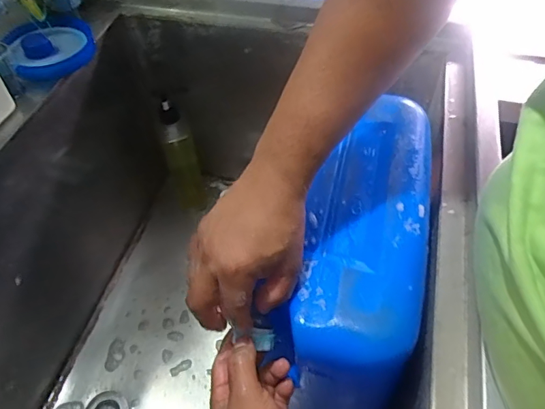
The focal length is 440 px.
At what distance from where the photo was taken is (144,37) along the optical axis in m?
0.748

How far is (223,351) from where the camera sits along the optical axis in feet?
1.312

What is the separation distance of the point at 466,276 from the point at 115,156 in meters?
0.659

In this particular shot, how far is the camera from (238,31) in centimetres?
70.7

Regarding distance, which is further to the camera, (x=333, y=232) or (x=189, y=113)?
(x=189, y=113)

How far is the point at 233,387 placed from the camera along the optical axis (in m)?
0.342

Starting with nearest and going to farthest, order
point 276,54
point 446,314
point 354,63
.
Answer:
1. point 354,63
2. point 446,314
3. point 276,54

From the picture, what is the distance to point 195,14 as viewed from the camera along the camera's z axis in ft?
2.346

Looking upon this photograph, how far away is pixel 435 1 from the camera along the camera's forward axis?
0.944ft

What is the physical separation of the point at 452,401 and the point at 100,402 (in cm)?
61.4

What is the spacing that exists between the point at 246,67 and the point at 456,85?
355mm

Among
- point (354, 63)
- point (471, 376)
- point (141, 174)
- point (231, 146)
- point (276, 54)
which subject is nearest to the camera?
point (354, 63)

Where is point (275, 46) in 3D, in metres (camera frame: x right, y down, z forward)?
(0.005, -0.266, 0.742)

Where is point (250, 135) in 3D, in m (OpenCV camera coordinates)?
(-0.051, -0.161, 1.022)

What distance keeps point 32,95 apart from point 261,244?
472 mm

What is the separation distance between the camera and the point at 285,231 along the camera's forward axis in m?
0.336

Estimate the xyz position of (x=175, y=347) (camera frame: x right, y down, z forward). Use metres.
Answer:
(-0.174, 0.258, 0.790)

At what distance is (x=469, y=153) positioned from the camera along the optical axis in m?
0.511

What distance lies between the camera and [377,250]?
388mm

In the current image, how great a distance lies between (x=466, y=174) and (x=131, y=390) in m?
0.635

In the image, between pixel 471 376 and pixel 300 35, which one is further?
pixel 300 35

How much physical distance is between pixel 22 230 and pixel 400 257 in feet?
1.739

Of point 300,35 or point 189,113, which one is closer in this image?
point 300,35
